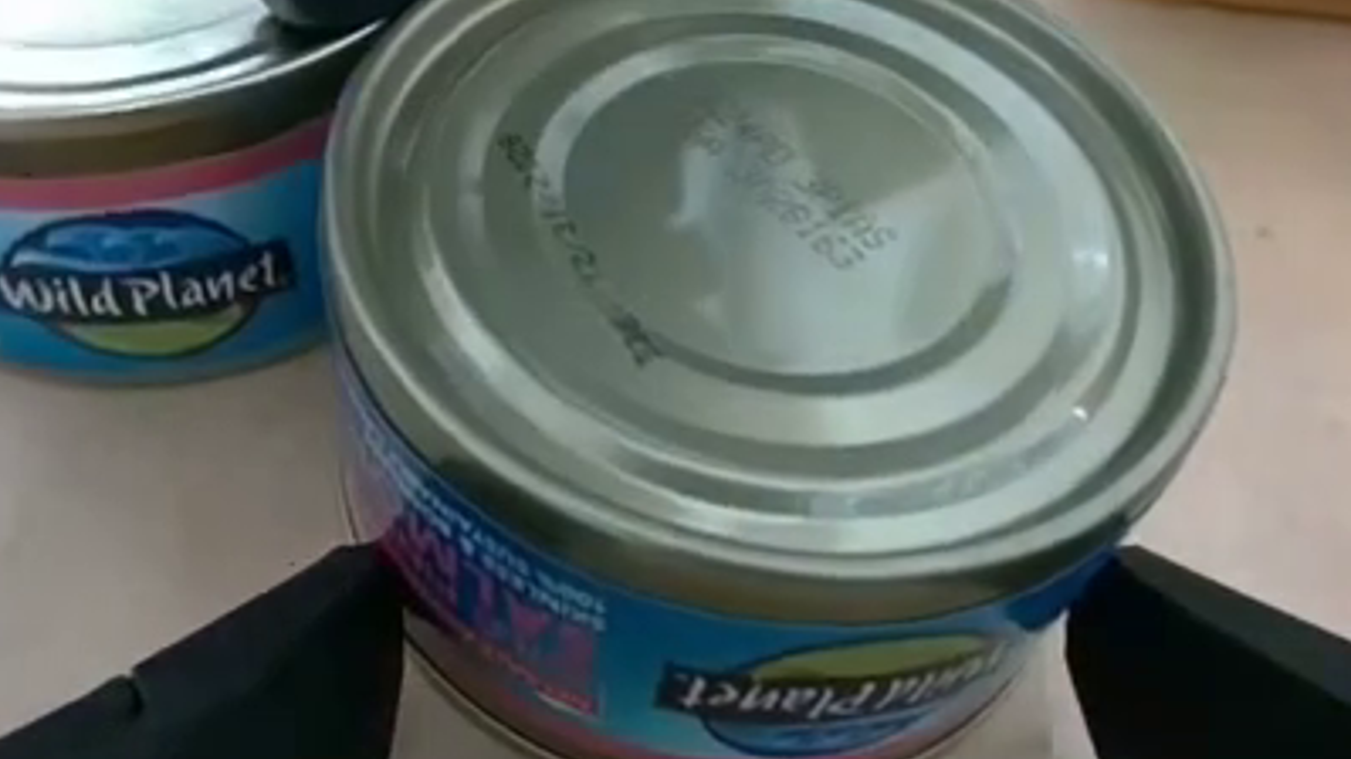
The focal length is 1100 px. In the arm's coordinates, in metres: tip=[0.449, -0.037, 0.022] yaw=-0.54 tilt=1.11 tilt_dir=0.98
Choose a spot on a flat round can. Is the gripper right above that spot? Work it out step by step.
Flat round can: pixel (773, 360)
Going straight down, the gripper lands at: (730, 585)
Error right in the image ≈ -0.003 m
Error up in the image ≈ -0.002 m
Image right, in the arm's axes = (cos(yaw), sin(yaw)) = (cos(-0.54), sin(-0.54)) = (0.858, -0.514)
Image up, in the arm's axes = (-sin(yaw), cos(yaw)) = (0.514, 0.858)
Move = error right · image right + error up · image up = -0.003 · (0.858, -0.514) + (-0.002) · (0.514, 0.858) = (-0.004, 0.000) m
Target = tip + move = (0.449, -0.037) + (-0.004, 0.000) = (0.445, -0.037) m
Distance to move = √((-0.004)² + 0.000²) = 0.004 m
Lined up (within 0.02 m)? 0.004 < 0.02, so yes
